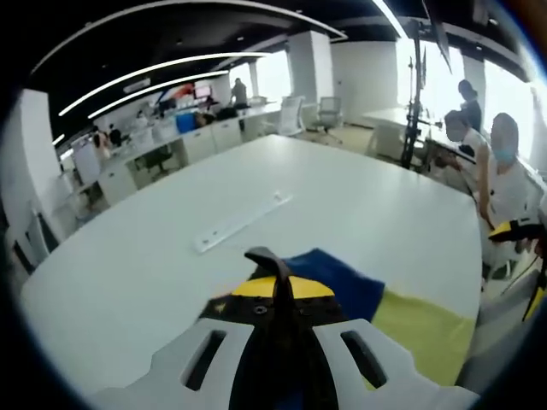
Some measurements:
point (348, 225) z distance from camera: 16 inches.
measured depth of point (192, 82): 256 inches.
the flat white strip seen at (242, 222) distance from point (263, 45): 241 inches.
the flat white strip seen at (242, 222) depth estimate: 17 inches.
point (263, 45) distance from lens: 162 inches.
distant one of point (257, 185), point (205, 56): Point (205, 56).
